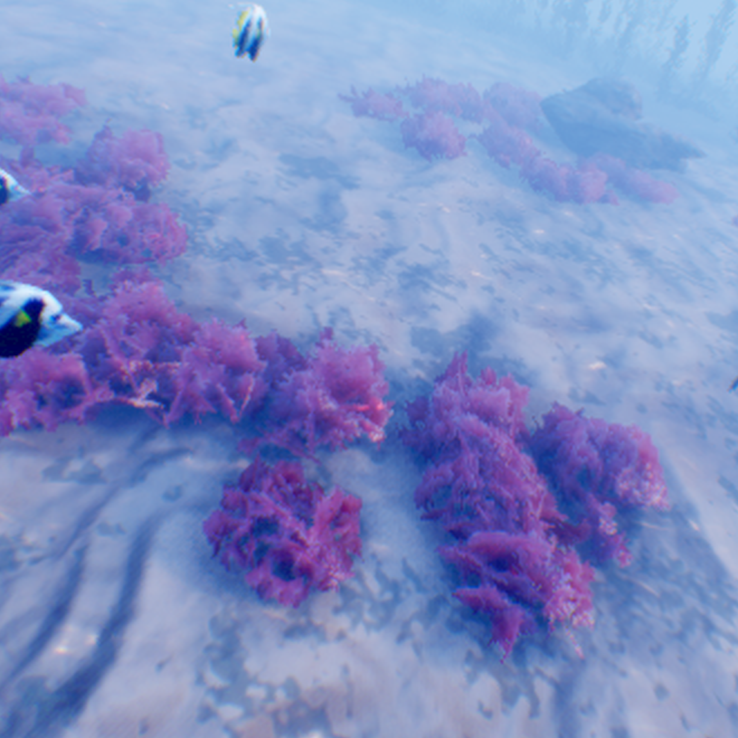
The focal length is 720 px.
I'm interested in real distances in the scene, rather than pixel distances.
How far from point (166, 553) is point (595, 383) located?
5.27m

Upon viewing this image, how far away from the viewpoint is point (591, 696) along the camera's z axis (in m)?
5.40

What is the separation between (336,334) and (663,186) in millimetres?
10199

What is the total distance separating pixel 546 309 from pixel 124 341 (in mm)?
5601

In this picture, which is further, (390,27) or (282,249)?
(390,27)

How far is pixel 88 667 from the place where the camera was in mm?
5003

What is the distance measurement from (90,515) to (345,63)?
16.3 m

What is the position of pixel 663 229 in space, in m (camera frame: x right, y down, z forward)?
(6.03, -2.87, 13.75)

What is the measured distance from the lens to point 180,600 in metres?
5.46

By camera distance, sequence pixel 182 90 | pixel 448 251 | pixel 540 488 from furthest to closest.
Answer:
1. pixel 182 90
2. pixel 448 251
3. pixel 540 488

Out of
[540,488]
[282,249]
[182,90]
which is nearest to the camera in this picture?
[540,488]

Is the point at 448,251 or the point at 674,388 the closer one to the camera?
the point at 674,388

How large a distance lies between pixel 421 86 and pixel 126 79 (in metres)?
7.07

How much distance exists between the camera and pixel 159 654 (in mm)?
5139

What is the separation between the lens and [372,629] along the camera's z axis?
218 inches

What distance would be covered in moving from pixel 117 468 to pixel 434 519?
8.57 ft

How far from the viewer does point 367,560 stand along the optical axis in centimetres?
600

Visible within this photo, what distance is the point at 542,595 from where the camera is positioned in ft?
18.4

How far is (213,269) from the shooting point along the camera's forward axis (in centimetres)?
899

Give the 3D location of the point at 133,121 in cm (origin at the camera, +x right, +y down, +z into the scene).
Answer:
(-397, -427, 1226)

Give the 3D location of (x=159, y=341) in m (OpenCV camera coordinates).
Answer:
(-1.92, -0.33, 7.06)

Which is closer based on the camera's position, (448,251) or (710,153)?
(448,251)

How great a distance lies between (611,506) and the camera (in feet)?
21.9
